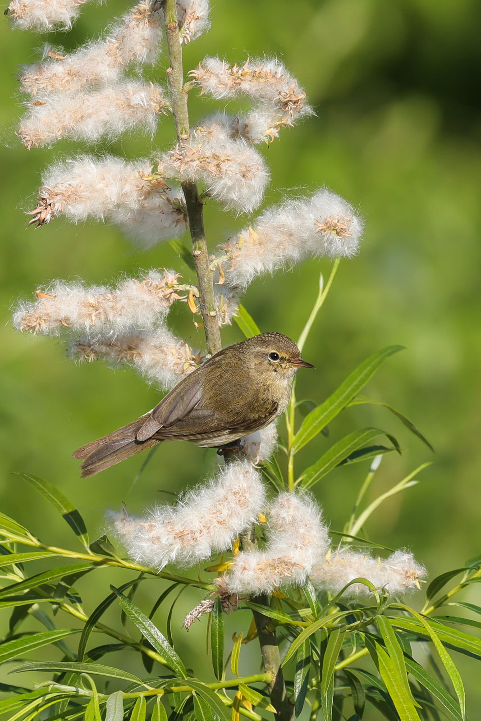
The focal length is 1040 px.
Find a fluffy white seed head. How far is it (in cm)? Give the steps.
Position in the image: (101, 307)
Opposite edges: (13, 319), (186, 295)
Size in the image = sqrt((186 - 13)^2 + (319 - 295)^2) = 175 px
Actual size: about 7.2 cm
Depth = focal length * actual size / size in the image = 1040 * 7.2 / 175 = 42.8 cm
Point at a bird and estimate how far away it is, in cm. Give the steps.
Position in the image: (209, 403)
Opposite edges: (81, 468), (300, 356)
Size in the image = sqrt((300 - 81)^2 + (468 - 356)^2) = 246 px
Actual size: about 11.4 cm
Depth = focal length * actual size / size in the image = 1040 * 11.4 / 246 = 48.2 cm
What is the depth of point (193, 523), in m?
0.388
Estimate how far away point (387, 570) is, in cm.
40.6
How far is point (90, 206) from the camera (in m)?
0.411
